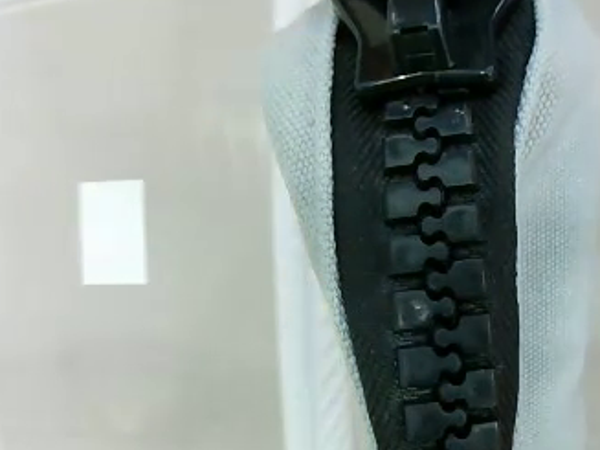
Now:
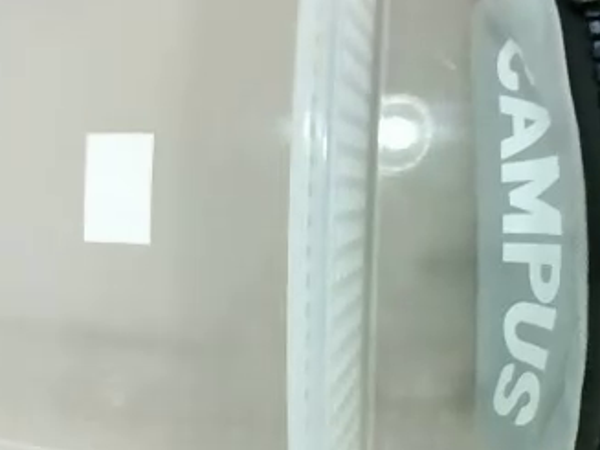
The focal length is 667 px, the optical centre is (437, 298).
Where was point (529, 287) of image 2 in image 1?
hidden
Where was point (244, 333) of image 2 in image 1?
[241, 361]
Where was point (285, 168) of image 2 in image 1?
[268, 206]
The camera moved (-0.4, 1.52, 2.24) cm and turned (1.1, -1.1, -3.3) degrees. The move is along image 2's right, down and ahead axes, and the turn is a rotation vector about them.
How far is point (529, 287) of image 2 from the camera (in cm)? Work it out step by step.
Match in image 1: hidden, so can't triangulate
Estimated depth ≈ 23.7 cm
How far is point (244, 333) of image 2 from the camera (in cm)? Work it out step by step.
Match in image 1: (241, 361)
Lens distortion: too large to triangulate
Estimated depth ≈ 29.0 cm
